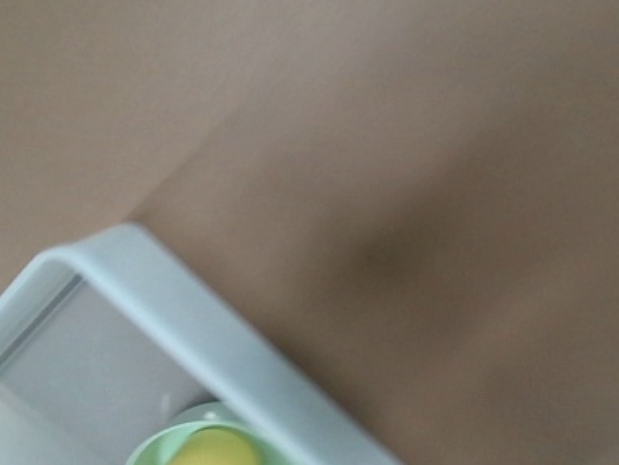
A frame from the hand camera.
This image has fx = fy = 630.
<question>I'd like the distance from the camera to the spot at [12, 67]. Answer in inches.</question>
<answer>14.3 in, roughly.</answer>
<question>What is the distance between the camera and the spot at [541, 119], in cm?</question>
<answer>It's 35.8 cm away.</answer>
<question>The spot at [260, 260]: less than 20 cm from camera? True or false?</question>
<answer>False</answer>
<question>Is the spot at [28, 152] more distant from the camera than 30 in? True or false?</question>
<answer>False</answer>
